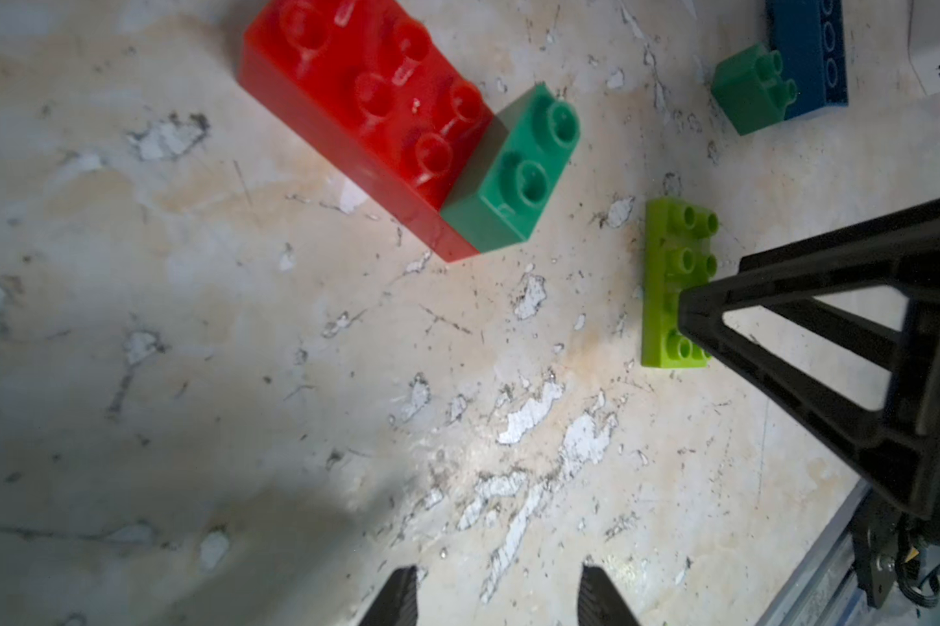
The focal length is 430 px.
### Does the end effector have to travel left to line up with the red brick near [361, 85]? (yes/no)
Yes.

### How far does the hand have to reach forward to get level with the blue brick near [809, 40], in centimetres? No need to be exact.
20 centimetres.

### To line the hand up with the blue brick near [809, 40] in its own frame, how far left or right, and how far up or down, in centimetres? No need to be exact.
15 centimetres right, 12 centimetres up.

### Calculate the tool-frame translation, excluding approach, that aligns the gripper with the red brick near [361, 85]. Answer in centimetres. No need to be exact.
3 centimetres left, 9 centimetres up.

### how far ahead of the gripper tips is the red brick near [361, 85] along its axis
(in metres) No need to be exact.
0.04 metres.

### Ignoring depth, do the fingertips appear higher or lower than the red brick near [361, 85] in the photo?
Lower.

